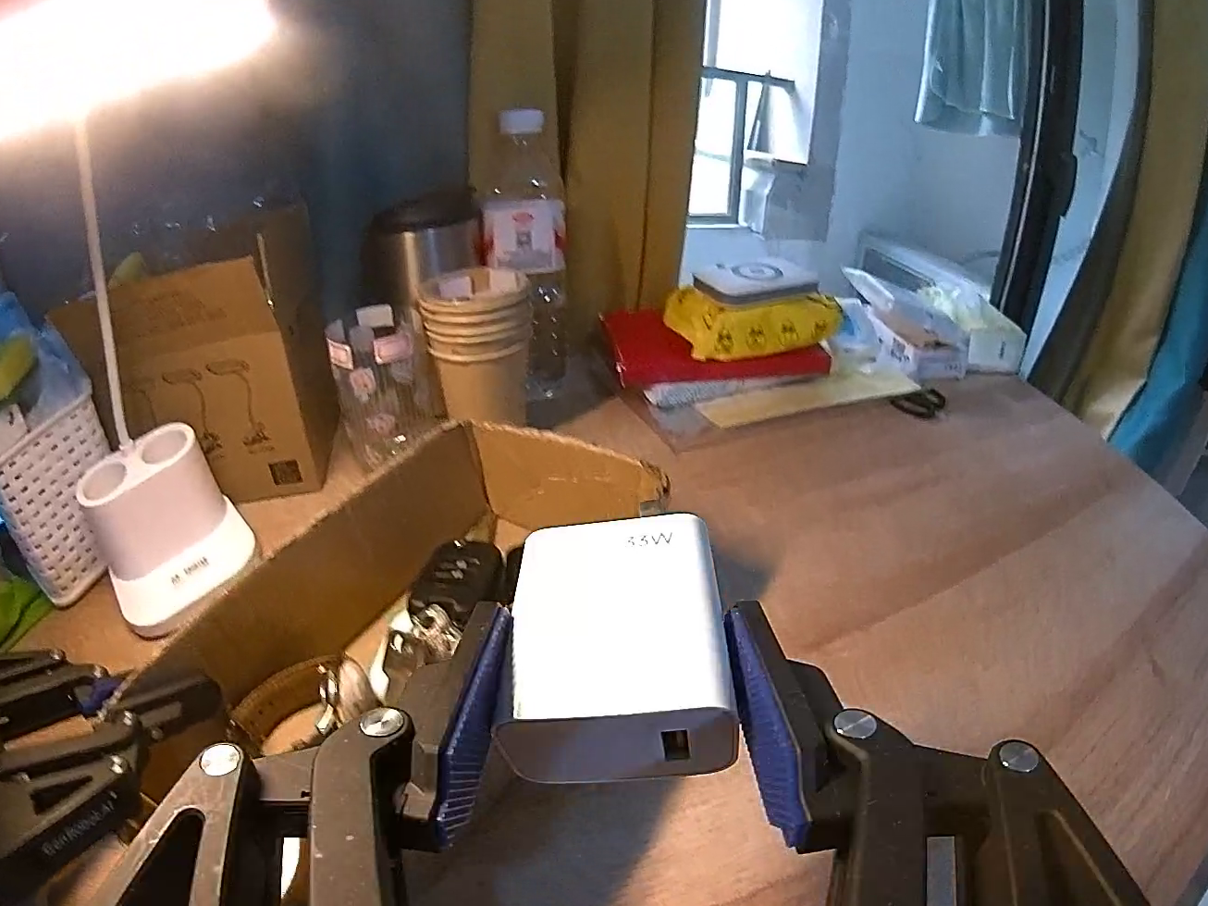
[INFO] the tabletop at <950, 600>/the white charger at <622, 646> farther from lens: the tabletop
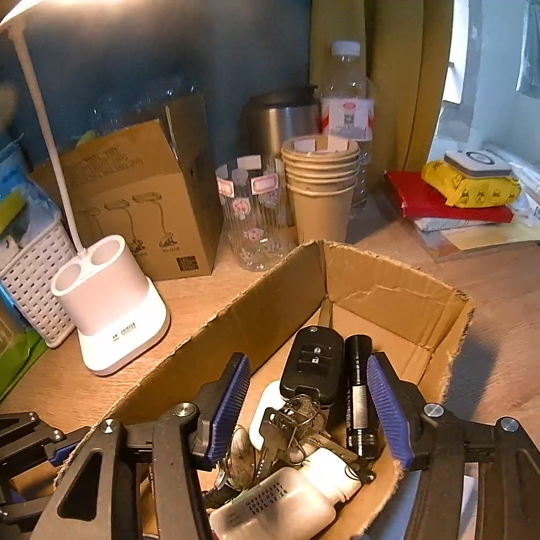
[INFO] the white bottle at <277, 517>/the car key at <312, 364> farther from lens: the car key
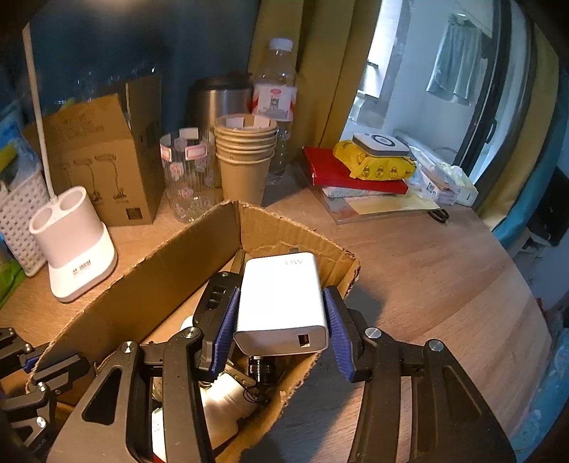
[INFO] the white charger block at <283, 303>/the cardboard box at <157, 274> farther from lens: the cardboard box
